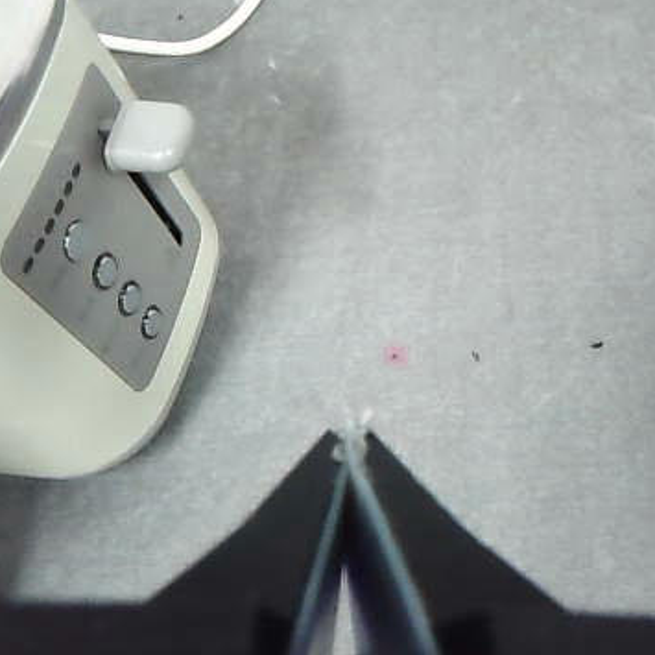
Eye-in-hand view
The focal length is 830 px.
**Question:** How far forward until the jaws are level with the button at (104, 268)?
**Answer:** roughly 16 cm

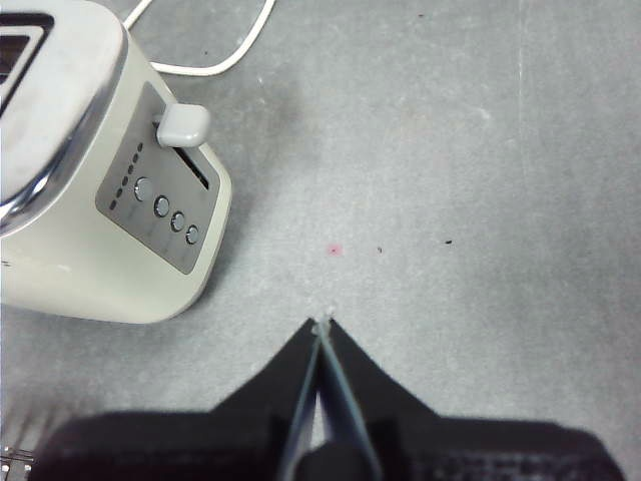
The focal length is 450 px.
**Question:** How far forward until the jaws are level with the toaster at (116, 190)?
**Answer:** roughly 12 cm

